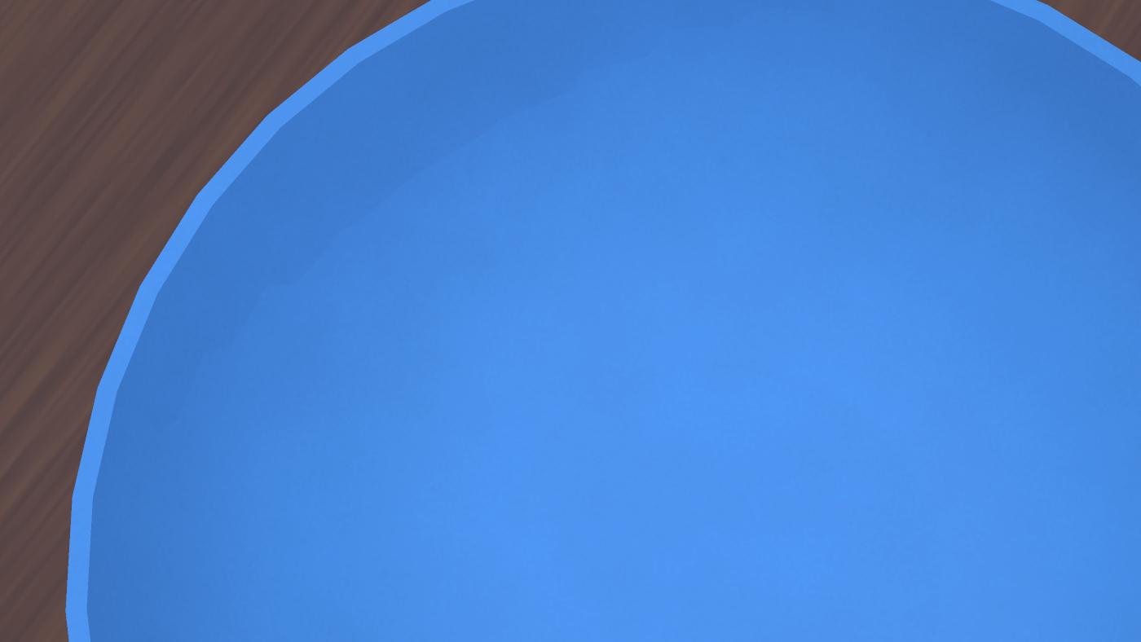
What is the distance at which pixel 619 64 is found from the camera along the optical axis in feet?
0.853

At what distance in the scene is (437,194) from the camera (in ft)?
0.865

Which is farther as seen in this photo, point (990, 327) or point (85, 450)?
point (990, 327)

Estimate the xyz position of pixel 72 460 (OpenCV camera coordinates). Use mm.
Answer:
(-90, 25, 283)

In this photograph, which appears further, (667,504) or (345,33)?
(345,33)

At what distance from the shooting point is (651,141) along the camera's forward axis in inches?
10.60

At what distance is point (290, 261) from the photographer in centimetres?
25.2

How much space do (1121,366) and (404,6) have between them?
15.0 cm

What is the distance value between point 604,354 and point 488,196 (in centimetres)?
3.5

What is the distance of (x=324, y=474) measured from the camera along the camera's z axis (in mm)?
261

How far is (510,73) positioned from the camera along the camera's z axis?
0.256 metres

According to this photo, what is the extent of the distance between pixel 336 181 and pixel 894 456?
10.6 cm

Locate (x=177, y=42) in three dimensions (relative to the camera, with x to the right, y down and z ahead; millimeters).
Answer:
(-77, -55, 307)

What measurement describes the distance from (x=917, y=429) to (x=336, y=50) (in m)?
0.132

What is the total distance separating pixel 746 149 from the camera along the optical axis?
0.883 ft

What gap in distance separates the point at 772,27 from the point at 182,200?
117mm

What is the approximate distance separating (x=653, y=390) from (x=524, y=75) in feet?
0.196

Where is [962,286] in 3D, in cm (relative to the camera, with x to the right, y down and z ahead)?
(6.7, -0.6, 26.6)

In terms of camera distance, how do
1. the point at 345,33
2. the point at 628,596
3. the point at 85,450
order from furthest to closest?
1. the point at 345,33
2. the point at 628,596
3. the point at 85,450

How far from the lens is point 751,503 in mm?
268

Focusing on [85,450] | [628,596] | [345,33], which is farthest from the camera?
[345,33]

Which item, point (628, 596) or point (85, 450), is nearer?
point (85, 450)

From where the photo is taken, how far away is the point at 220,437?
248mm
